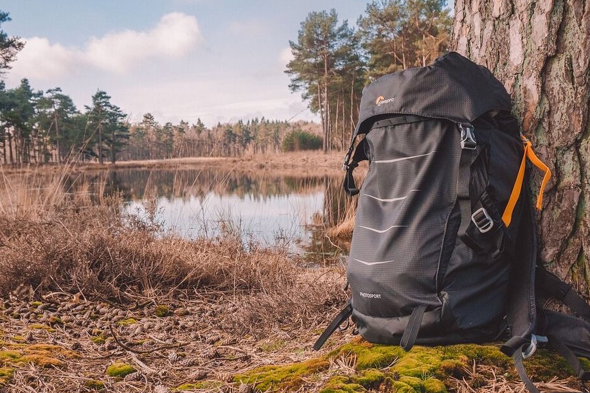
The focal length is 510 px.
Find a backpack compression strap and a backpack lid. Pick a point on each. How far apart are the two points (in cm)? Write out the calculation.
Backpack compression strap: at (463, 226), depth ≈ 92.2 cm
Backpack lid: at (436, 91), depth ≈ 96.3 cm
Gap in the image plane ≈ 25.3 cm
Depth gap = 96.3 - 92.2 = 4.1 cm
Distance = √(gap in the image plane² + depth gap²) = √(25.3² + 4.1²) = 25.6 cm
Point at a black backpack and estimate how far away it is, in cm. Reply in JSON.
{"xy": [459, 228], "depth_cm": 92.8}
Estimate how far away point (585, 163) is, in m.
1.020
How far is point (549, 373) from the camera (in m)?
0.874
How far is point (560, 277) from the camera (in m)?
1.045
